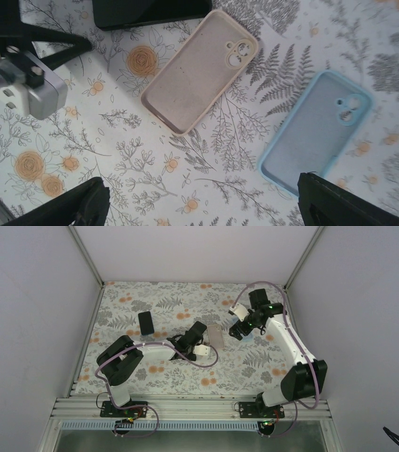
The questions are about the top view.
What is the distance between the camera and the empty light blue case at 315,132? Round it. 25 cm
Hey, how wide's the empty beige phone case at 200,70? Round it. 8 cm
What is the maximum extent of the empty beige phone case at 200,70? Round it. 15 cm
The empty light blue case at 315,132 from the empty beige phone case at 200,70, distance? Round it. 16 cm
